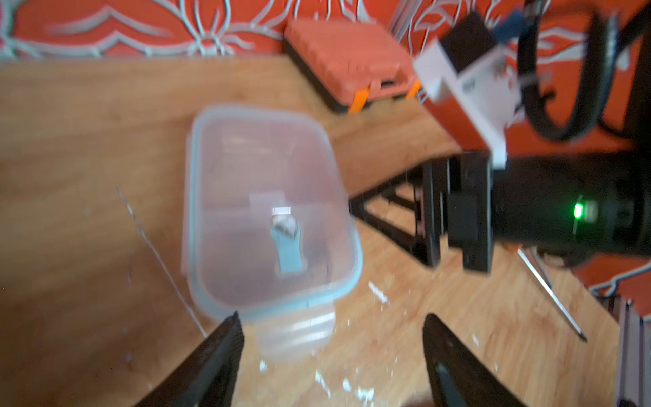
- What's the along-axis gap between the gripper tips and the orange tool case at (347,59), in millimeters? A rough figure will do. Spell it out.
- three hundred ninety-seven millimetres
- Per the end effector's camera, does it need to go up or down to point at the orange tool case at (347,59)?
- up
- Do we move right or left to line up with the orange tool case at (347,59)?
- right
